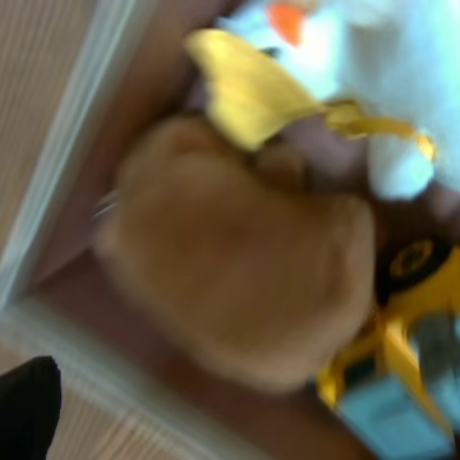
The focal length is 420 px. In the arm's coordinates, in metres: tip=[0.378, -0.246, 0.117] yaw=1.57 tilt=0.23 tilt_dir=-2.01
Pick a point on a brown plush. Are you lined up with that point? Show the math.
Brown plush: pixel (237, 253)
Going straight down, the gripper lands at: (292, 289)
Offset right in the picture ≈ -0.018 m
Offset up in the picture ≈ 0.012 m
Picture right, in the arm's axes = (cos(yaw), sin(yaw)) = (cos(1.57), sin(1.57)) = (0.001, 1.000)
Picture up, in the arm's axes = (-sin(yaw), cos(yaw)) = (-1.000, 0.001)
Move = offset right * picture right + offset up * picture up = -0.018 * (0.001, 1.000) + 0.012 * (-1.000, 0.001) = (-0.012, -0.018) m
Goal = tip + move = (0.378, -0.246) + (-0.012, -0.018) = (0.366, -0.264) m
Distance to move = sqrt((-0.012)^2 + (-0.018)^2) = 0.022 m
Lined up (within 0.02 m)? 0.022 >= 0.02, so no
